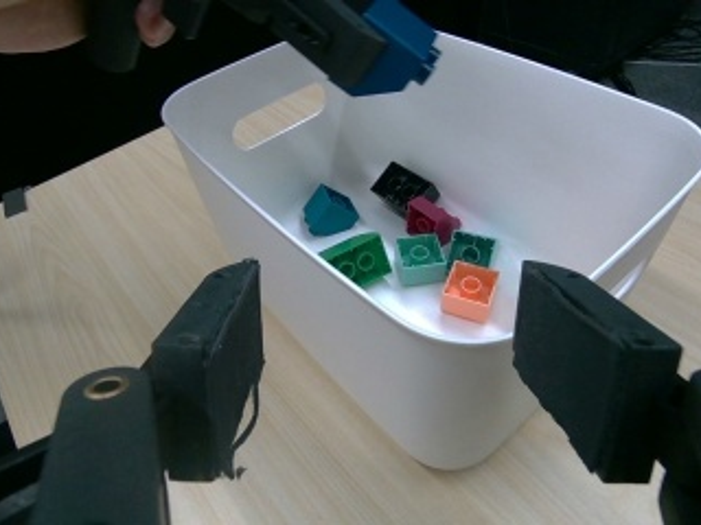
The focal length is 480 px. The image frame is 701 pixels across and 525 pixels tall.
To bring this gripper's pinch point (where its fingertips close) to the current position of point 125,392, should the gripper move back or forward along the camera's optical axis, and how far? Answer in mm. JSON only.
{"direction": "back", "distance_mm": 45}

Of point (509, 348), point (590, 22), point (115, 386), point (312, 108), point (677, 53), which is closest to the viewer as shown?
point (115, 386)

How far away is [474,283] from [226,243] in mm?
173

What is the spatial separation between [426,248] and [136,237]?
0.859ft

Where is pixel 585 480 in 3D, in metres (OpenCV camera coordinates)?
(0.128, 0.118, 0.258)

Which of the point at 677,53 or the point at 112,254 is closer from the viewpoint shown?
the point at 112,254

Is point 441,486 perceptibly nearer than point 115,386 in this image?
No

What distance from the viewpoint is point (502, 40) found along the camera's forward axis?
167.2 cm

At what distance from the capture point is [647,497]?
0.819ft

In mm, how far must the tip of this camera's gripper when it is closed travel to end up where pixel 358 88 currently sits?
113

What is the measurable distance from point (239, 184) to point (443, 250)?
16.4 cm

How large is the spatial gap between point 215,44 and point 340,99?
0.737m

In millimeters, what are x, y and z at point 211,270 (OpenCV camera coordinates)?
(-116, 6, 394)

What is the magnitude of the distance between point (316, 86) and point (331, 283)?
1.515 ft

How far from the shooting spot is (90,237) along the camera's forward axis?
0.437m

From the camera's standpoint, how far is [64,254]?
1.395 feet

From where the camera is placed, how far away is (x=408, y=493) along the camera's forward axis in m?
0.262

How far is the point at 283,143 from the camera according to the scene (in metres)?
0.367

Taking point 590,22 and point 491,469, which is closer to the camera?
point 491,469

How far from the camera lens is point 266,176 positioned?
37.3 cm

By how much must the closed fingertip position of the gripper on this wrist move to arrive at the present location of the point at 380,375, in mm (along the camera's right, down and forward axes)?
(5, 44, 101)

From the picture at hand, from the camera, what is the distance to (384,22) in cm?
18.1

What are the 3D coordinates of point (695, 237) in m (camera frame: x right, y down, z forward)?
(0.267, -0.020, 0.368)

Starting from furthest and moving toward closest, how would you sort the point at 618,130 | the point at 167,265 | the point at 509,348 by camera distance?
the point at 167,265
the point at 618,130
the point at 509,348

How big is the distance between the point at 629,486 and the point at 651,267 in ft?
0.557

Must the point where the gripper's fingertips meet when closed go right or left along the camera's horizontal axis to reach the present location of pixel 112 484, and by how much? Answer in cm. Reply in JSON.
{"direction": "left", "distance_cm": 3.5}

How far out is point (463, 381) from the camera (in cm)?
17.8
